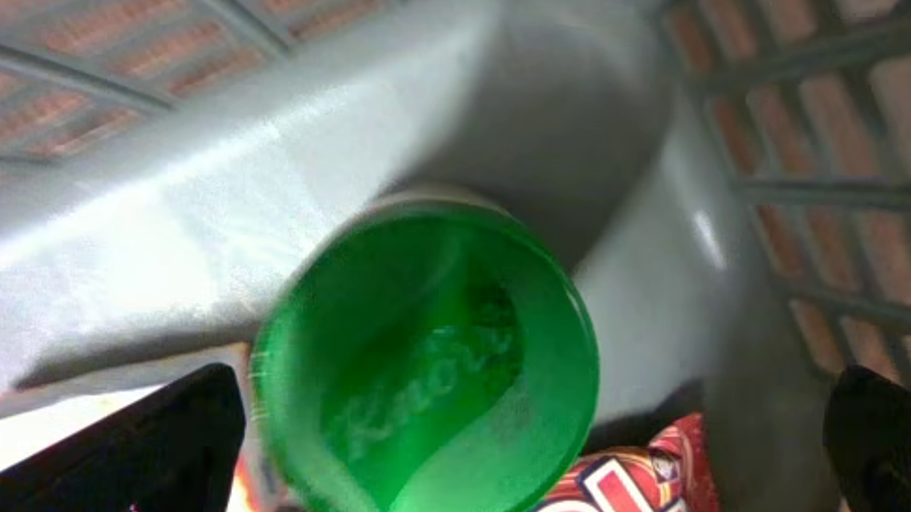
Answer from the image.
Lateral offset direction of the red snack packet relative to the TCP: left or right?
right
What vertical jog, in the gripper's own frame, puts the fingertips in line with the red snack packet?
down 0.099 m
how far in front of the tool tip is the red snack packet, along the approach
0.061 m
